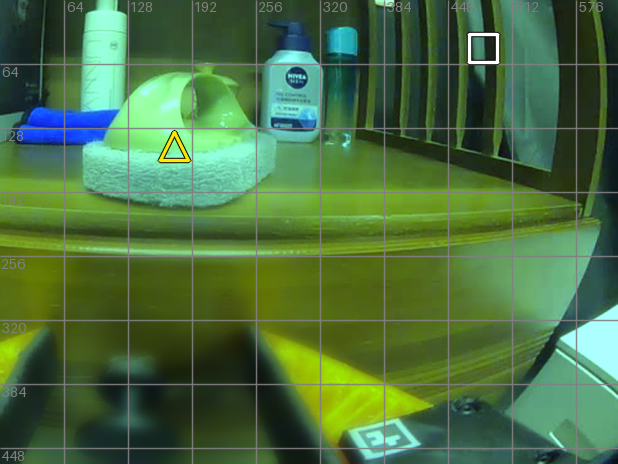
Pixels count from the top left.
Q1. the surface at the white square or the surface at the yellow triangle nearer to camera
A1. surface at the yellow triangle

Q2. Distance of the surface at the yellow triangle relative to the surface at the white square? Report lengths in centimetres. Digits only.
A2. 27.6

